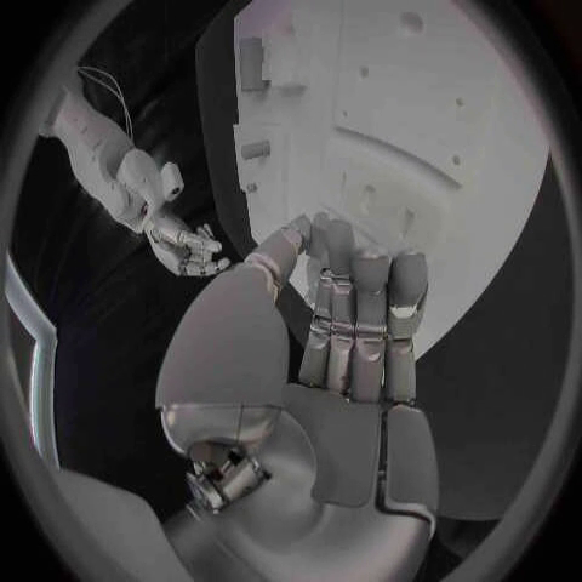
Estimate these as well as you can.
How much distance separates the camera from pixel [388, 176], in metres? I'd estimate 0.102m.
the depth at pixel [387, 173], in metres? It's roughly 0.103m from the lens.
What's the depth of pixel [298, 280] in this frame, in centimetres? Depth: 30.1cm.
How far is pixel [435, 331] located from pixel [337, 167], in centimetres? Approximately 15.9cm.
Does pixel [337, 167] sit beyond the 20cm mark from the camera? No.
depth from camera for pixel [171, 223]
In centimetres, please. Close to 21.4cm.
